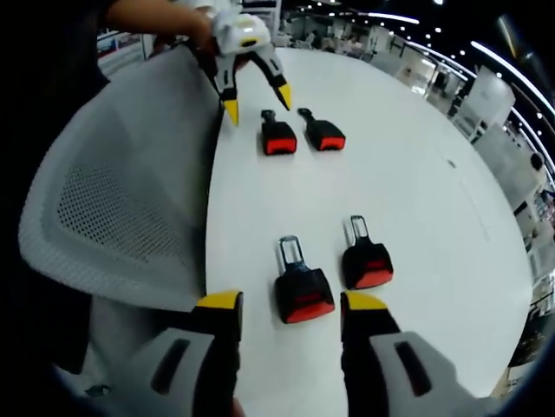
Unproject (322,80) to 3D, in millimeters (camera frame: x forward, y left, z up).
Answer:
(532, -145, 483)

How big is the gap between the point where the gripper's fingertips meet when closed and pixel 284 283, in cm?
3.4

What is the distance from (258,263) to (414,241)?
0.22 metres

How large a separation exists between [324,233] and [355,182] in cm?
10.3

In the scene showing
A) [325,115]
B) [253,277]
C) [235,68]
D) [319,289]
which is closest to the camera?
[319,289]

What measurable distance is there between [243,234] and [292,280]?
3.10 inches

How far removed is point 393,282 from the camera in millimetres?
181

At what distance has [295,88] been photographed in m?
0.45

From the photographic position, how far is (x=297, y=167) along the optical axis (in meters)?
0.27

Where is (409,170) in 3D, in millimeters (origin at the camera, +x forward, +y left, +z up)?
(294, -253, 83)

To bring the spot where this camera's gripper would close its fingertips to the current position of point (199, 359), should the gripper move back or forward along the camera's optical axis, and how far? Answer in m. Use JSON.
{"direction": "back", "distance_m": 0.082}

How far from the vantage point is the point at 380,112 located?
1.403 ft

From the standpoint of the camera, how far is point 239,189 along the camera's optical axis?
237 mm

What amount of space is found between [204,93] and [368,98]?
0.51 metres

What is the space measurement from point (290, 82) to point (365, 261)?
1.840ft

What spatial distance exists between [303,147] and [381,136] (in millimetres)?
206

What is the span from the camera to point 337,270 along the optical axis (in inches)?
7.43

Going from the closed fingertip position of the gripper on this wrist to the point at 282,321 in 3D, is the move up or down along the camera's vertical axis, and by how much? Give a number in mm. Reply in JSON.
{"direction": "down", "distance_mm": 44}

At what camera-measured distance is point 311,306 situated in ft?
0.47

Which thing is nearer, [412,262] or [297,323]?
[297,323]

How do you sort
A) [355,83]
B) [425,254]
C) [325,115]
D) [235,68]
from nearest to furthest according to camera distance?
[425,254]
[235,68]
[325,115]
[355,83]

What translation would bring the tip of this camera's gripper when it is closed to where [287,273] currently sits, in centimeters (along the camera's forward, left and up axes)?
(4.6, -0.1, 0.3)

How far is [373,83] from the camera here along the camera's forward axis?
0.64 m

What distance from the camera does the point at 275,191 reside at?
24.0cm

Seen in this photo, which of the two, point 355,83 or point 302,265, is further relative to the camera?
point 355,83

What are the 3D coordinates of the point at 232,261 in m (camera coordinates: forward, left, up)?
(0.187, 0.053, -0.052)

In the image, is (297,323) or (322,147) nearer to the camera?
(297,323)
